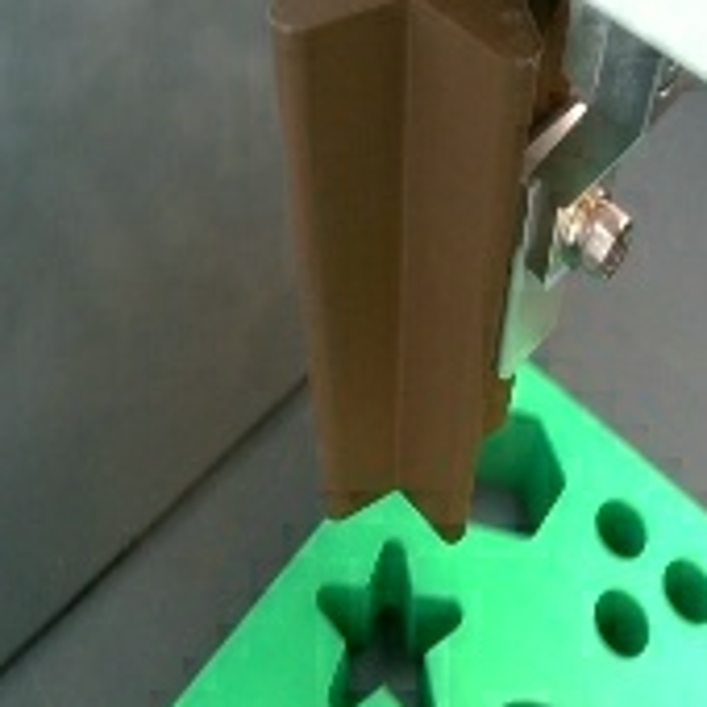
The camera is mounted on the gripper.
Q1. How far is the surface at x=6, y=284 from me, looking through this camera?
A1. 0.287 metres from the camera.

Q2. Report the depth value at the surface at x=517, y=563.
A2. 0.254 metres.

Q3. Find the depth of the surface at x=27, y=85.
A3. It's 0.291 metres away.

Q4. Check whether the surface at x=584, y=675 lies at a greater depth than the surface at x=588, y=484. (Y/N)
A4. N

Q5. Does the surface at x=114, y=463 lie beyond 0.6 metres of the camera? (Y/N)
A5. N

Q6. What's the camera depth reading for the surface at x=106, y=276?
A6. About 0.307 metres from the camera.

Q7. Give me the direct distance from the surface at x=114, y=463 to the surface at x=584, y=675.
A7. Just about 0.217 metres.

